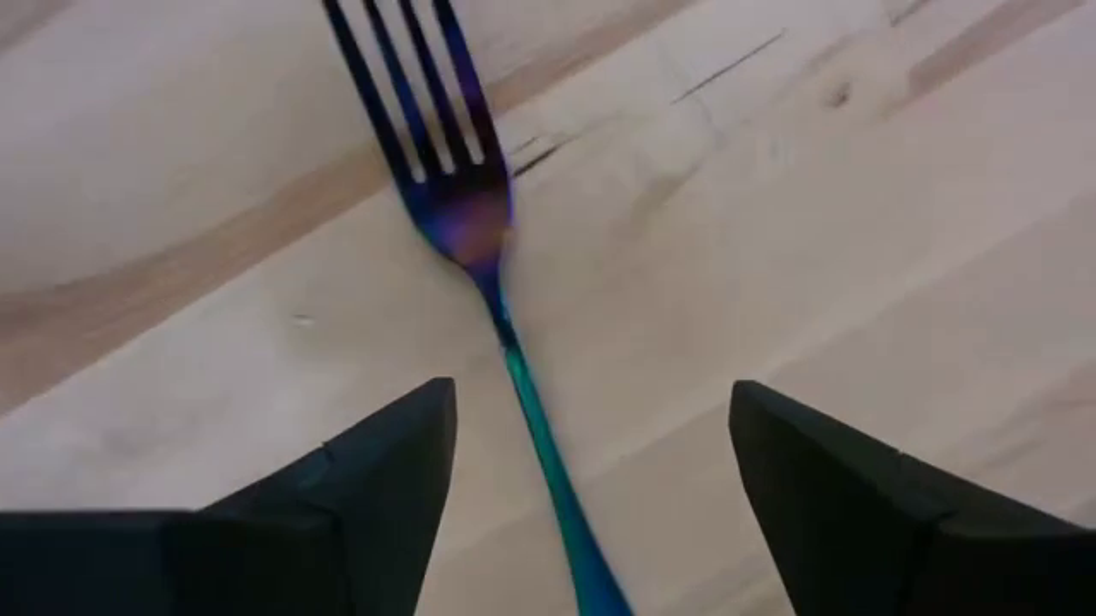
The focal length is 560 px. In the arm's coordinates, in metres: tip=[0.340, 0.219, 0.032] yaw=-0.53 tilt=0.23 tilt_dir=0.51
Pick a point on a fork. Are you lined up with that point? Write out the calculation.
Fork: pixel (458, 204)
Where the gripper would land: (577, 368)
Error right in the picture ~ -0.029 m
Error up in the picture ~ 0.041 m
Picture right, in the arm's axes = (cos(yaw), sin(yaw)) = (cos(-0.53), sin(-0.53)) = (0.863, -0.506)
Picture up, in the arm's axes = (-sin(yaw), cos(yaw)) = (0.506, 0.863)
Move = error right * picture right + error up * picture up = -0.029 * (0.863, -0.506) + 0.041 * (0.506, 0.863) = (-0.004, 0.050) m
Target = tip + move = (0.340, 0.219) + (-0.004, 0.050) = (0.336, 0.269) m
Distance to move = sqrt((-0.004)**2 + 0.050**2) = 0.050 m
Lined up (within 0.02 m)? 0.050 >= 0.02, so no
